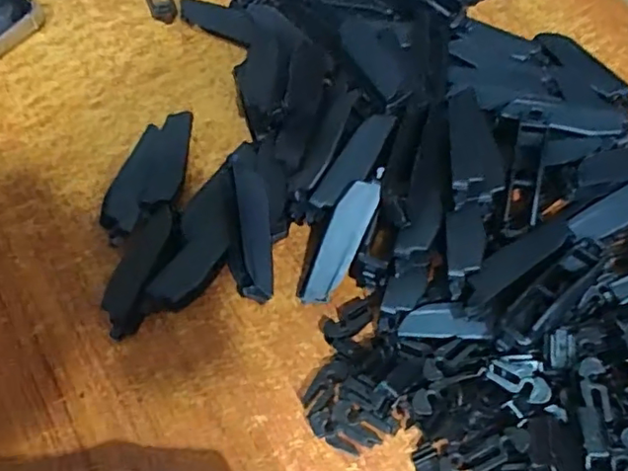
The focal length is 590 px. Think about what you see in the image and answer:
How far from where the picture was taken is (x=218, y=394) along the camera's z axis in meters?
0.280

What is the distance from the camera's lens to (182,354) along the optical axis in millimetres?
292

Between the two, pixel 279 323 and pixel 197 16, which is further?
pixel 197 16

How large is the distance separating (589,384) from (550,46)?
22.8cm

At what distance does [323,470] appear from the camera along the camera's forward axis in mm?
260

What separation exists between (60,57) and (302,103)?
0.184 m

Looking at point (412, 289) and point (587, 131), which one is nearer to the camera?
point (412, 289)

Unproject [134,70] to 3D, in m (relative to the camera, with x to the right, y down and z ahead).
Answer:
(-0.117, -0.108, 0.394)

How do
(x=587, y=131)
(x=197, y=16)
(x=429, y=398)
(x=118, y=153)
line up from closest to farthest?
(x=429, y=398) → (x=587, y=131) → (x=118, y=153) → (x=197, y=16)

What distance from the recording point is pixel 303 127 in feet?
1.044

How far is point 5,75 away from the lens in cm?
39.5

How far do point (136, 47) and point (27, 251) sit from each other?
16.1 cm

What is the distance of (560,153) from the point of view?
0.309 metres

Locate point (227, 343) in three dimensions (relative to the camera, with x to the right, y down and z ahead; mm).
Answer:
(-42, 53, 293)

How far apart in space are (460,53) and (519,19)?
80 millimetres

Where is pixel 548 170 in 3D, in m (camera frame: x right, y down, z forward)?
(0.125, -0.035, 0.310)

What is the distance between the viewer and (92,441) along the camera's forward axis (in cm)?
27.1

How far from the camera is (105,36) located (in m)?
0.414

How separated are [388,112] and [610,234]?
0.132 metres

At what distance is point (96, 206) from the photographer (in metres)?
0.338

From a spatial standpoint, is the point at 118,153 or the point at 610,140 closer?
the point at 610,140

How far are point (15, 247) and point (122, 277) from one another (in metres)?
0.075

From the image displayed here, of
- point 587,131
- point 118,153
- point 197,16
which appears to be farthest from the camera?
point 197,16
